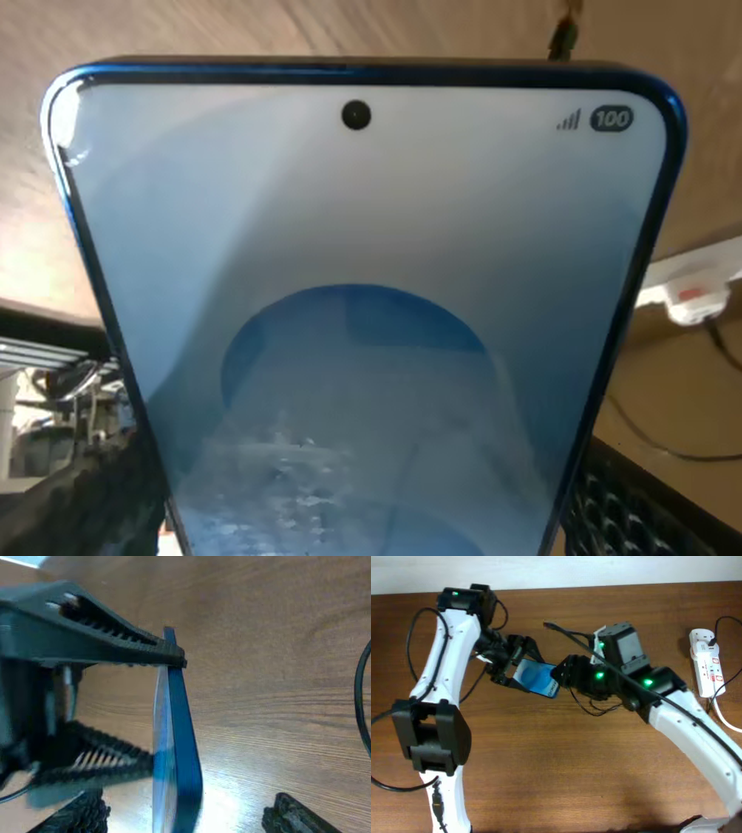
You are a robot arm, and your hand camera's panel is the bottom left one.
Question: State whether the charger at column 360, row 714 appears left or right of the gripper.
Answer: Right, that's it.

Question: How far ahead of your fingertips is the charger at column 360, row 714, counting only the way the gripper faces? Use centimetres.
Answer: Still 13.7 centimetres.

